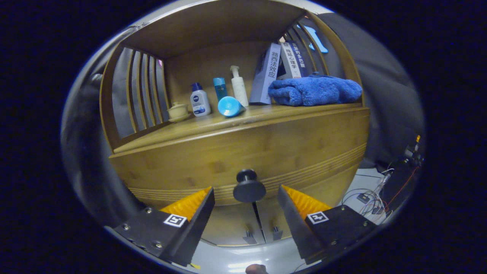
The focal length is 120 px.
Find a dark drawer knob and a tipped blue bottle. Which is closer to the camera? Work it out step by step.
Dark drawer knob: at (249, 187), depth: about 13.4 cm
Tipped blue bottle: at (229, 106), depth: about 17.4 cm
Depths: 13.4 < 17.4
Answer: dark drawer knob
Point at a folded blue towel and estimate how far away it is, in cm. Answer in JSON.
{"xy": [315, 90], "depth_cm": 15.5}
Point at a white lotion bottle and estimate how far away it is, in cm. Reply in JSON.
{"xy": [199, 100], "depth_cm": 37.9}
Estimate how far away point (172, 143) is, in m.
0.145
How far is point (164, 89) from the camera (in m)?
0.394
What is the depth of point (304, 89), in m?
0.157
